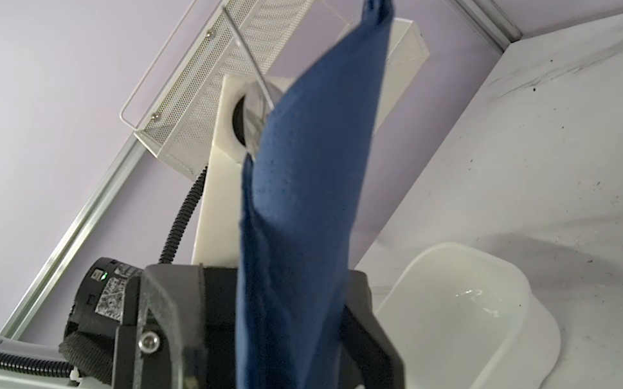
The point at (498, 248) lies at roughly 20 inches from the camera.
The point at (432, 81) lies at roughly 30 inches from the camera.
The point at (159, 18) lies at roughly 25 inches from the camera.
